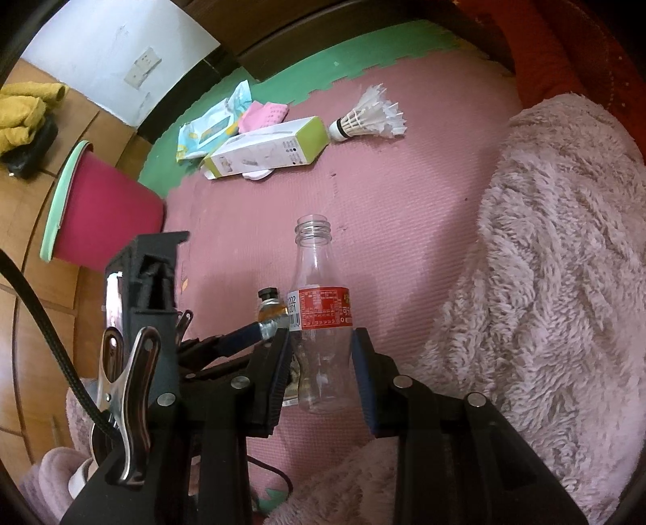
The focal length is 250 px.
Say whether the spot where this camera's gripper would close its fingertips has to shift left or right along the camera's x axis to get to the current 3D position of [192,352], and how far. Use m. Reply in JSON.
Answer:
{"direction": "left", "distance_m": 0.106}

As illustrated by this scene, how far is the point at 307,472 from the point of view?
17.5 cm

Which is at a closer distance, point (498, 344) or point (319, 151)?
point (498, 344)

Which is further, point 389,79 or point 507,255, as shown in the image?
point 389,79

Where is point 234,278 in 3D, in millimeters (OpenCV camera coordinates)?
(-106, 9, 284)

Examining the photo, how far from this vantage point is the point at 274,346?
0.10 metres

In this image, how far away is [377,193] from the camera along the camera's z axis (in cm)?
22.6

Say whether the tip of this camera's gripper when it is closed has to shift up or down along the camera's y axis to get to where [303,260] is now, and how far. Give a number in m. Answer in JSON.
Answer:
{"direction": "up", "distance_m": 0.042}

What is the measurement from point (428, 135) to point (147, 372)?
0.950ft

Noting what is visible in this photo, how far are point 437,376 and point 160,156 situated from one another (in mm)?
967

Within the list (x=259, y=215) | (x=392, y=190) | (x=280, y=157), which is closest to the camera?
(x=392, y=190)

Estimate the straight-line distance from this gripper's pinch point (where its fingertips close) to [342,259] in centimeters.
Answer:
10.7

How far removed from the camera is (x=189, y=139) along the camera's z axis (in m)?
0.43

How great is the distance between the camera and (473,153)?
0.19 meters

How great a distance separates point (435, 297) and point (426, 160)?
13.4 centimetres

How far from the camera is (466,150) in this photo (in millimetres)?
193

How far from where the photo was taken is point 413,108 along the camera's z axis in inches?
9.27

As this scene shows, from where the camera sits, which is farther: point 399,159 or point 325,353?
point 399,159

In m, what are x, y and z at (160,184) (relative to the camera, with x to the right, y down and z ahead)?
(-0.452, -0.238, 0.552)

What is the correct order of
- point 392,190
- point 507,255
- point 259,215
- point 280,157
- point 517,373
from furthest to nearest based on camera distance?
point 259,215
point 280,157
point 392,190
point 507,255
point 517,373

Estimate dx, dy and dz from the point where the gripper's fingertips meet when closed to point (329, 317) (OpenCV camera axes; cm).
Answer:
(0.2, -1.5, -1.5)

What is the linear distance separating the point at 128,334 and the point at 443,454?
4.68 inches

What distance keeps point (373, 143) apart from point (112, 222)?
441 mm

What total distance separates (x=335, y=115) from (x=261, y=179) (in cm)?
13.4

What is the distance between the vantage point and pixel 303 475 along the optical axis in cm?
17.5

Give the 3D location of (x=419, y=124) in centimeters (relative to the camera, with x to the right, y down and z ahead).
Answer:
(10.7, -16.1, 22.5)

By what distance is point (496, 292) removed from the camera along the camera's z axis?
9.7 centimetres
